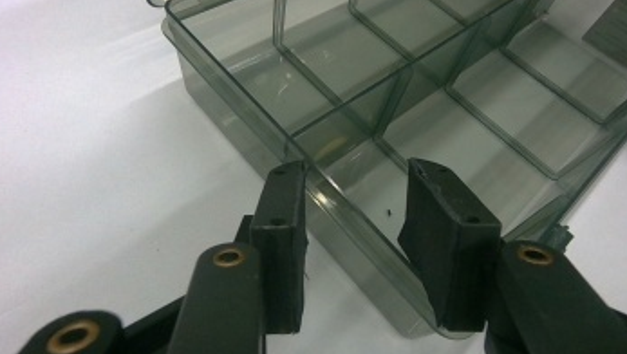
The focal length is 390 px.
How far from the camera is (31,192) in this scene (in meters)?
0.133

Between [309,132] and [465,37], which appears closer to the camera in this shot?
[309,132]

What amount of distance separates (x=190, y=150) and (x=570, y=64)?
19.4cm

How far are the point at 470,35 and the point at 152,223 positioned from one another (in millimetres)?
138

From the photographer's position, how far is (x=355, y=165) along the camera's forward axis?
0.153 metres

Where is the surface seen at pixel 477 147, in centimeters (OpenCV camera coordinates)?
(7.0, -1.3, 16.5)

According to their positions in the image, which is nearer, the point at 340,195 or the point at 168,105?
the point at 340,195

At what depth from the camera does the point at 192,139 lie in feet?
0.497

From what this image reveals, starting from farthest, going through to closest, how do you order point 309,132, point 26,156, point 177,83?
point 177,83 → point 26,156 → point 309,132

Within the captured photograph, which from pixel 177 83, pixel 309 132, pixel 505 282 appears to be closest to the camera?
pixel 505 282

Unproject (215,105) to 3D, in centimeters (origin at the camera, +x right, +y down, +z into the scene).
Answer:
(-3.6, -2.6, 14.5)

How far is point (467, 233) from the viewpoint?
0.069 m

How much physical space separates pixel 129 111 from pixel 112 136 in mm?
13

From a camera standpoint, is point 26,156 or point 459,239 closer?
point 459,239

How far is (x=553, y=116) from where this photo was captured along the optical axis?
181 mm

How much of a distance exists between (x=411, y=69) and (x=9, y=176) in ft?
0.465

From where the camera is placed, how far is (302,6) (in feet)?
0.573

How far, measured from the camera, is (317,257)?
13.4 centimetres

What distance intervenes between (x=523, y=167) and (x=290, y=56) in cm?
11.3

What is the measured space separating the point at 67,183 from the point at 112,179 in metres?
0.014

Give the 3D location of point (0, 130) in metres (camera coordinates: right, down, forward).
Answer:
(-0.112, -0.017, 0.143)

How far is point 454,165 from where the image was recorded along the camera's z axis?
159 millimetres

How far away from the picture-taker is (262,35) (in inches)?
6.66
